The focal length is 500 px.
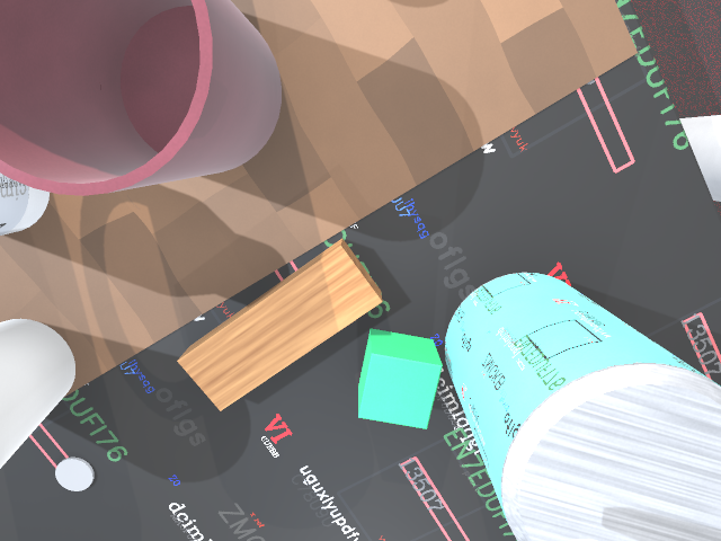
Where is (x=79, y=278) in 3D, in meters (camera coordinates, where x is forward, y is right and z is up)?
(0.239, -0.135, -0.004)

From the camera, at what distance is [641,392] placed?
0.436 feet

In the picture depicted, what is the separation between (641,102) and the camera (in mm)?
220

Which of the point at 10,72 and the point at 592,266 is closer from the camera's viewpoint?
the point at 10,72

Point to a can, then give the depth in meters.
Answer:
(584, 417), 0.135 meters

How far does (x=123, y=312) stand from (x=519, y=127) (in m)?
0.206

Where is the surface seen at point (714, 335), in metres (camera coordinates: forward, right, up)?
(0.246, 0.175, -0.032)

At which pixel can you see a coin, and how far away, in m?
(74,473), 0.263 m

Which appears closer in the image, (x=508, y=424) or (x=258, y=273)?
(x=508, y=424)

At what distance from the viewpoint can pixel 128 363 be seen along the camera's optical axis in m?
0.250

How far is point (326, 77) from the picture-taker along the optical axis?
21.7 cm

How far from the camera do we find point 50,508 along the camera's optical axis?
10.67 inches

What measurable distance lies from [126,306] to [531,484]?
0.196 m

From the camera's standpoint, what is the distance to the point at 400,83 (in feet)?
0.714

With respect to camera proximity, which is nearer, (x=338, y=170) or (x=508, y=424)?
(x=508, y=424)

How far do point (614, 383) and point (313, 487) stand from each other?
7.27 inches

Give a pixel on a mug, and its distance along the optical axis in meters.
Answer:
[131, 92], 0.215 meters

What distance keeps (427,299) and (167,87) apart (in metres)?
0.151

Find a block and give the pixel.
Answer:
(399, 379)

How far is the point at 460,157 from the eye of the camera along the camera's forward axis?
22.5cm

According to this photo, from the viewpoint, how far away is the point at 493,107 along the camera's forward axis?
22.0 centimetres
